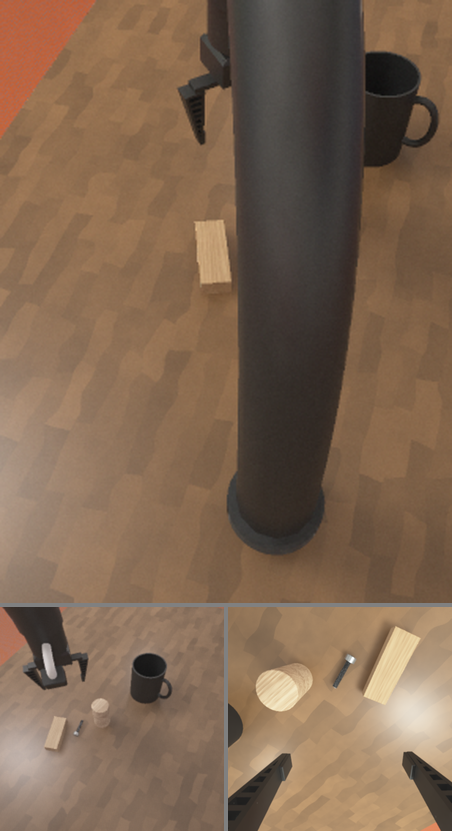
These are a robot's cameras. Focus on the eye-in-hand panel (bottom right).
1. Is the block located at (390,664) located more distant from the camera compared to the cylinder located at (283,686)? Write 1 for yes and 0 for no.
1
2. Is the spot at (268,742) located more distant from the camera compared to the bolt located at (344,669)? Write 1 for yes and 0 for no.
1
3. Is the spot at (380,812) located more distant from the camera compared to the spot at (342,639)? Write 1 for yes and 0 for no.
1
